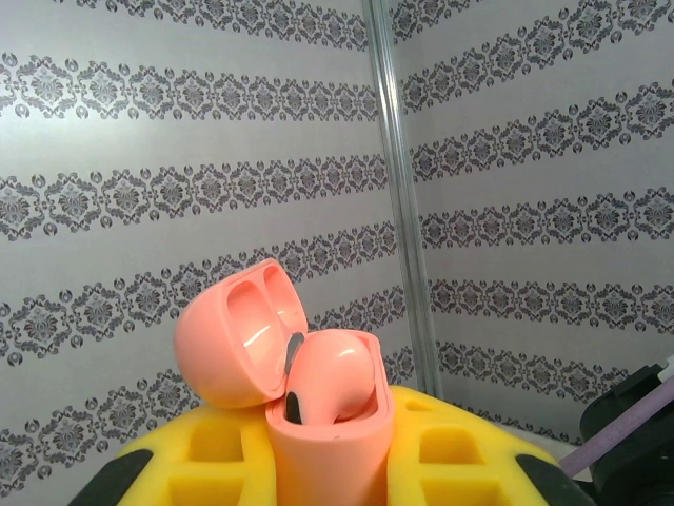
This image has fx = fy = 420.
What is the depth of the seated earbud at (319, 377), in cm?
7.3
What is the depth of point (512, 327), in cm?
74.1
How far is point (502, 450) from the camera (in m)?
0.062
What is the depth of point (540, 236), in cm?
67.2
